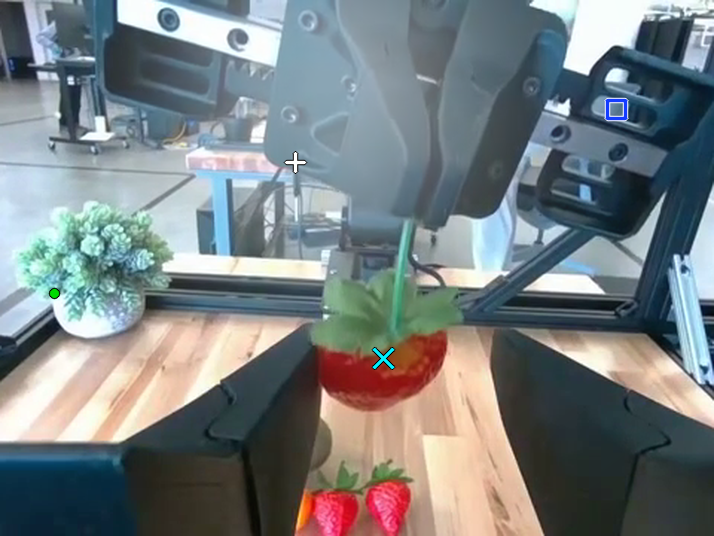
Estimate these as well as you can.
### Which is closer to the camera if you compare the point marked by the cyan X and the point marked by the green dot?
The point marked by the cyan X

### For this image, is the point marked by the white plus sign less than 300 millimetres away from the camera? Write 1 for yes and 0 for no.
1

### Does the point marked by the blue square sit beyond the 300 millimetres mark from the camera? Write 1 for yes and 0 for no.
0

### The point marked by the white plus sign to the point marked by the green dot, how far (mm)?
475 millimetres

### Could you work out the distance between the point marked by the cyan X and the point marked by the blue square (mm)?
119 millimetres

